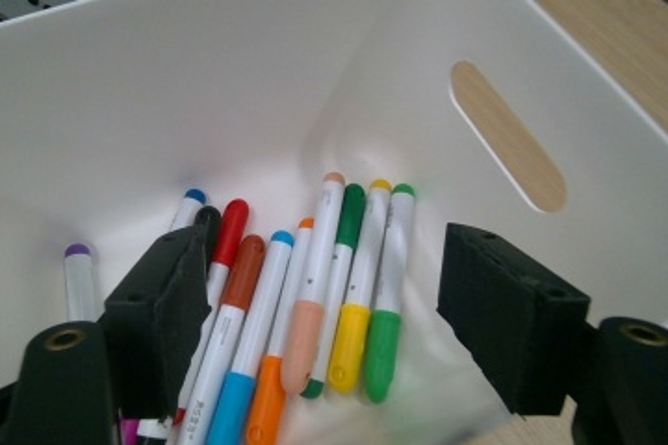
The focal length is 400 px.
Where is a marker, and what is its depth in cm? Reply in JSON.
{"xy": [353, 317], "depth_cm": 22.8}
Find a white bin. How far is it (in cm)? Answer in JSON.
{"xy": [86, 108], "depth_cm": 18.7}
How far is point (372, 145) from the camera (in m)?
0.268
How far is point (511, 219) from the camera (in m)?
0.193
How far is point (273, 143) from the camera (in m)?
0.262
